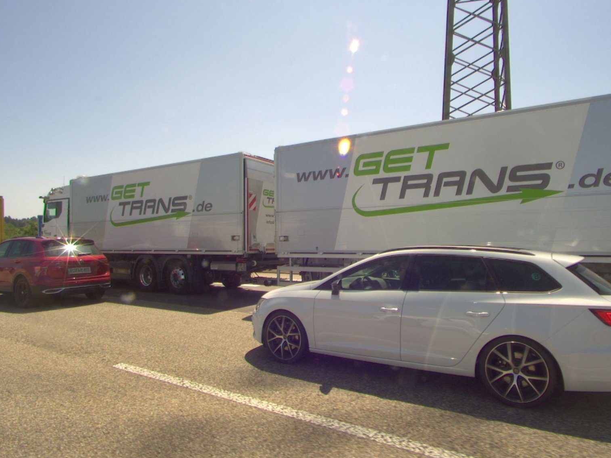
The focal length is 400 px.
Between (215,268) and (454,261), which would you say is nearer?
(454,261)

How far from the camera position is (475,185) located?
22.6 feet

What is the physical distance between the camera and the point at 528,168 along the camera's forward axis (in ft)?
21.1

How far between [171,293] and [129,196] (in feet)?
10.9

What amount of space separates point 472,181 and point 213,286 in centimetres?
940

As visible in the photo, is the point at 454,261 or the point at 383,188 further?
the point at 383,188

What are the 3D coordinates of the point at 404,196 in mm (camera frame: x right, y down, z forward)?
(1933, -608, 7633)

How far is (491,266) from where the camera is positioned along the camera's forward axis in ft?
12.4

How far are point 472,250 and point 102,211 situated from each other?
1265 centimetres

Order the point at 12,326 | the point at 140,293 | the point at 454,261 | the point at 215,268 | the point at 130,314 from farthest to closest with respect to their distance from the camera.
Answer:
1. the point at 140,293
2. the point at 215,268
3. the point at 130,314
4. the point at 12,326
5. the point at 454,261

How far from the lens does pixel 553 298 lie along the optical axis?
3.42 metres

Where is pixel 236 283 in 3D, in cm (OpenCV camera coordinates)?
(-224, 172, 1299)

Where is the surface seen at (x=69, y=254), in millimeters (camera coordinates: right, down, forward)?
(-5552, 589, 9651)

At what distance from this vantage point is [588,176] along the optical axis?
5962 millimetres

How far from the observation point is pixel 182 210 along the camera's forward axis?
11326mm

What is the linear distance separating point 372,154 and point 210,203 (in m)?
4.76

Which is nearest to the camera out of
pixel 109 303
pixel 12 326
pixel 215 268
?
pixel 12 326

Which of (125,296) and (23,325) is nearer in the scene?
(23,325)

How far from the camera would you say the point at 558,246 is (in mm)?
6311

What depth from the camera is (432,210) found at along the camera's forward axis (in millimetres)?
7342

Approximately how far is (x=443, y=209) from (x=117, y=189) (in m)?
10.2

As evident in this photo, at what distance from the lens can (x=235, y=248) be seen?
33.2 ft

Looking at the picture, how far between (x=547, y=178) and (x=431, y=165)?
1.95m
